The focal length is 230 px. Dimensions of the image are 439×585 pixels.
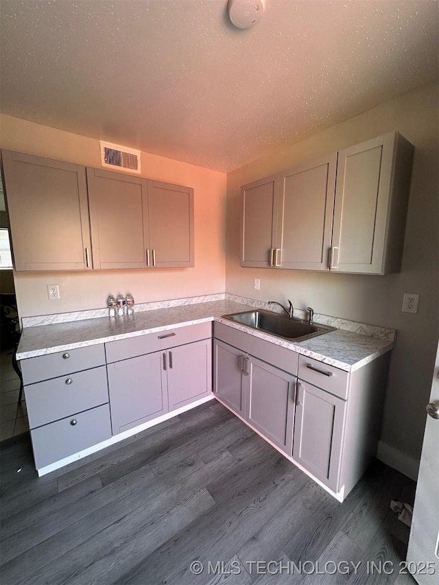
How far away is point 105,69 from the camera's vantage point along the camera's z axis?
4.18ft

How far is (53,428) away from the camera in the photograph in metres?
1.58

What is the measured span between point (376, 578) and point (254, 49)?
104 inches

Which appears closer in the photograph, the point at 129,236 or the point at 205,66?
the point at 205,66

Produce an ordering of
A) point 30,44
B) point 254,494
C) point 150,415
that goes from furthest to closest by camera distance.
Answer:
point 150,415 > point 254,494 > point 30,44

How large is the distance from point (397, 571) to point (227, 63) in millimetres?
2705

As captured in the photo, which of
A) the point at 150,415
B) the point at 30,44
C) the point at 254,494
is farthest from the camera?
the point at 150,415

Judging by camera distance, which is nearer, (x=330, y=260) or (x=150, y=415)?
(x=330, y=260)

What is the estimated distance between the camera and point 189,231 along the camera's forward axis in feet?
7.74

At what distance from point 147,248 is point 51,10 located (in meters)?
1.39

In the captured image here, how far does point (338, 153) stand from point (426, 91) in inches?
21.9

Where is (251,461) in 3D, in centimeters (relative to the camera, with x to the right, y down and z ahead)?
(24, 126, 174)

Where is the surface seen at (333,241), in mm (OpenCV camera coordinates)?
(786, -356, 1608)

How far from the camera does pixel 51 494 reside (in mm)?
1479

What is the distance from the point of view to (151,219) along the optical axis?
2105mm

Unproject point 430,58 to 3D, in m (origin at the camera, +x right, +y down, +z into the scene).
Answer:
(1.09, -1.21, 1.20)

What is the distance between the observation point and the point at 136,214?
79.7 inches

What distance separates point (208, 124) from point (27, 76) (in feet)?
3.71

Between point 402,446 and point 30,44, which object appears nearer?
point 30,44

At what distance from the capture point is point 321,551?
1.20 m

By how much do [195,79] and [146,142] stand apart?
911 millimetres

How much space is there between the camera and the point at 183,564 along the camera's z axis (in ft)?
3.78

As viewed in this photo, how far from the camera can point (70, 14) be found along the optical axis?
984 millimetres
